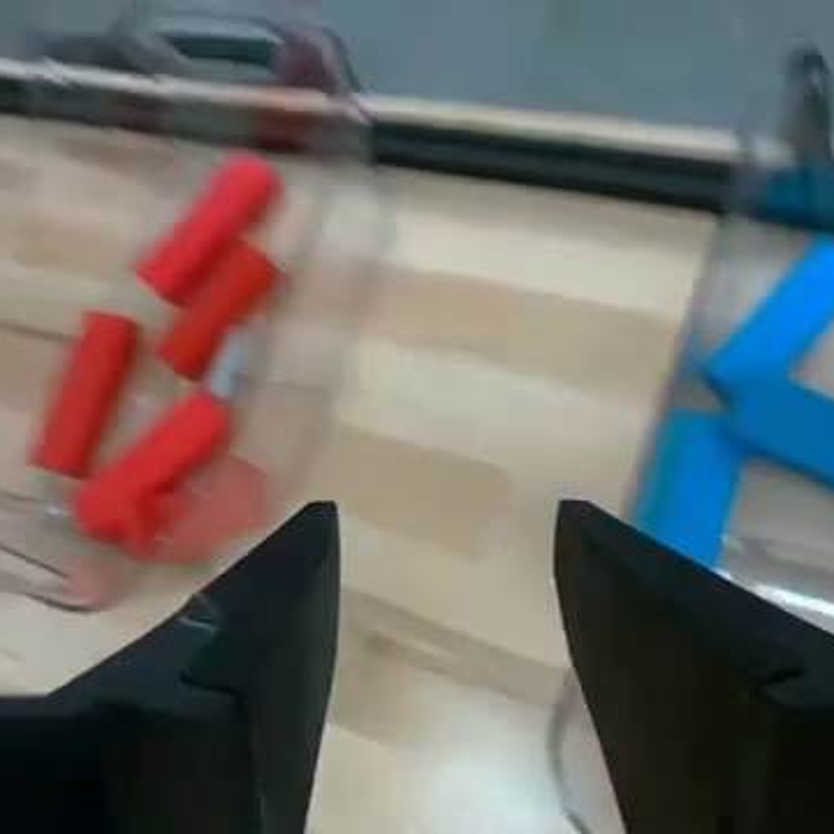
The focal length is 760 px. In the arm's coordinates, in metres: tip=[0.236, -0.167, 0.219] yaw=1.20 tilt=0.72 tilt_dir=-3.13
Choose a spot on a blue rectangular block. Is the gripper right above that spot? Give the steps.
Blue rectangular block: pixel (682, 508)
Going straight down, the gripper lands at: (588, 605)
Error right in the picture ≈ 0.040 m
Error up in the picture ≈ 0.037 m
Picture right, in the arm's axes = (cos(yaw), sin(yaw)) = (cos(1.20), sin(1.20)) = (0.362, 0.932)
Picture up, in the arm's axes = (-sin(yaw), cos(yaw)) = (-0.932, 0.362)
Move = error right × picture right + error up × picture up = 0.040 × (0.362, 0.932) + 0.037 × (-0.932, 0.362) = (-0.020, 0.051) m
Goal = tip + move = (0.236, -0.167) + (-0.020, 0.051) = (0.216, -0.116) m
Distance to move = √((-0.020)² + 0.051²) = 0.055 m
Lined up (within 0.02 m)? 0.055 ≥ 0.02, so no
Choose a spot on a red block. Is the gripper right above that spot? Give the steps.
Red block: pixel (244, 188)
Going straight down, the gripper lands at: (588, 605)
Error right in the picture ≈ -0.162 m
Error up in the picture ≈ 0.218 m
Picture right, in the arm's axes = (cos(yaw), sin(yaw)) = (cos(1.20), sin(1.20)) = (0.362, 0.932)
Picture up, in the arm's axes = (-sin(yaw), cos(yaw)) = (-0.932, 0.362)
Move = error right × picture right + error up × picture up = -0.162 × (0.362, 0.932) + 0.218 × (-0.932, 0.362) = (-0.262, -0.072) m
Goal = tip + move = (0.236, -0.167) + (-0.262, -0.072) = (-0.026, -0.239) m
Distance to move = √((-0.262)² + (-0.072)²) = 0.272 m
Lined up (within 0.02 m)? 0.272 ≥ 0.02, so no
